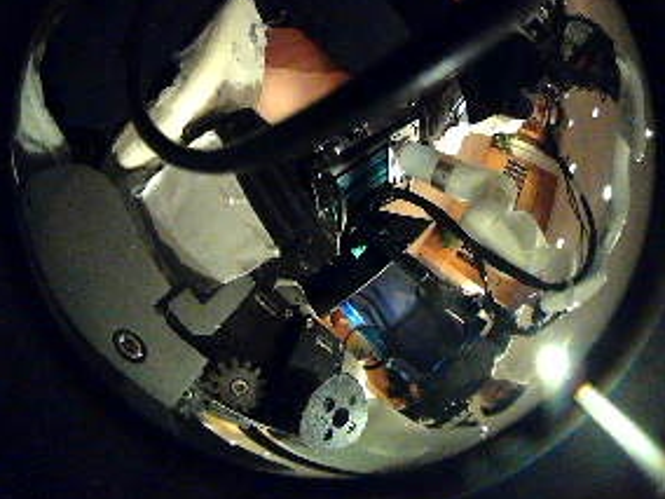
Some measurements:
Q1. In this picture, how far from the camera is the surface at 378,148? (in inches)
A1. 14.6 inches

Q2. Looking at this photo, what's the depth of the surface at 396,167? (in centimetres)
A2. 43.8 centimetres

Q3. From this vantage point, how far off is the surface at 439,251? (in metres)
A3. 4.393 metres

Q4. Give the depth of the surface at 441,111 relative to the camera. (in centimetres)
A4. 59.9 centimetres

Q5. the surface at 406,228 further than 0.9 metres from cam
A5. no

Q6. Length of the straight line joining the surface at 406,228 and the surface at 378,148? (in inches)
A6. 8.9 inches

